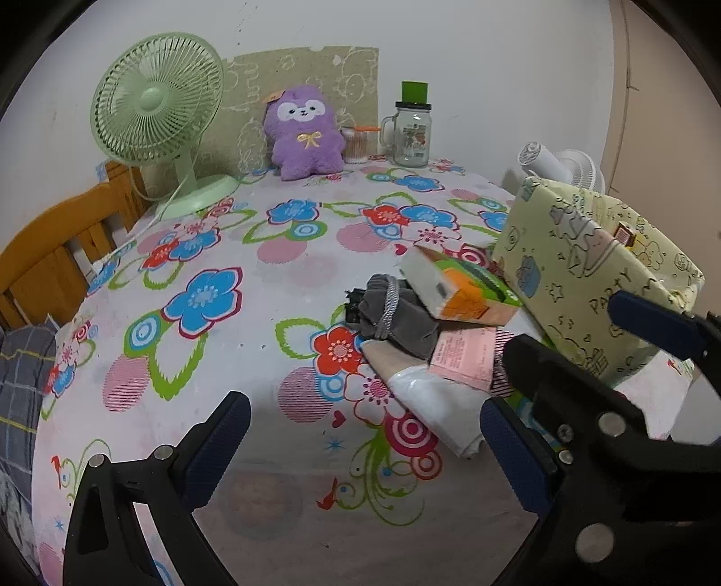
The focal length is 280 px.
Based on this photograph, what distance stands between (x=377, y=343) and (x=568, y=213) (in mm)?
158

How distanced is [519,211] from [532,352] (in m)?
0.167

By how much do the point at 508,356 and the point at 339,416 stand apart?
0.329 ft

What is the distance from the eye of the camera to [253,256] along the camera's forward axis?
0.869 feet

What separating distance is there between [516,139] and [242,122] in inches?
30.60

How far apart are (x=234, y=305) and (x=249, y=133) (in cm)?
47.5

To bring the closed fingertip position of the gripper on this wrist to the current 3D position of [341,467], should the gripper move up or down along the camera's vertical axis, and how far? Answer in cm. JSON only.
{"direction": "down", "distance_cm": 4.4}

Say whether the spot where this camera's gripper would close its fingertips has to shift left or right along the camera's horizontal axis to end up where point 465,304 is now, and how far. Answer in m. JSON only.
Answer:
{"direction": "right", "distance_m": 0.056}

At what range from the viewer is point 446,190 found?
0.404 m

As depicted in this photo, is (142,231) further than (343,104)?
No

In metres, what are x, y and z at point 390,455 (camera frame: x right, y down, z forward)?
(0.014, 0.074, 0.132)

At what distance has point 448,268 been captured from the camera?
5.98 inches

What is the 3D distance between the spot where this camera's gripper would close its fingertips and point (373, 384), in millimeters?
34

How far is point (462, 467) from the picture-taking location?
12.5 cm

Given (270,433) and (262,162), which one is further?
(262,162)

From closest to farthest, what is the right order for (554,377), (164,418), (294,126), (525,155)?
(554,377)
(164,418)
(294,126)
(525,155)

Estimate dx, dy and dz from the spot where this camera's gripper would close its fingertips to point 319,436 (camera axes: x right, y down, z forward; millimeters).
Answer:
(-24, 31, 9)

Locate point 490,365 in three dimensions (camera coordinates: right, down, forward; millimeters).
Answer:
(78, 31, 157)

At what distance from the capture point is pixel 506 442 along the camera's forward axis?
0.257ft

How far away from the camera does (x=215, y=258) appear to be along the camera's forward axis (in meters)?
0.268

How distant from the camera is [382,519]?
0.107 metres

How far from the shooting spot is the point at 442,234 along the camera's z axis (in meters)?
0.294

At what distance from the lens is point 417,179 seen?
439 mm

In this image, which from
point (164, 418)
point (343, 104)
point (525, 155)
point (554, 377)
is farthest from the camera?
point (525, 155)

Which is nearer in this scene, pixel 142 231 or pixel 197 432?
pixel 197 432

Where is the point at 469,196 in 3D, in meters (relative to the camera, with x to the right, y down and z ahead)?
(0.168, -0.189, 0.392)

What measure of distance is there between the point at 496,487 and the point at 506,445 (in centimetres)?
6.3
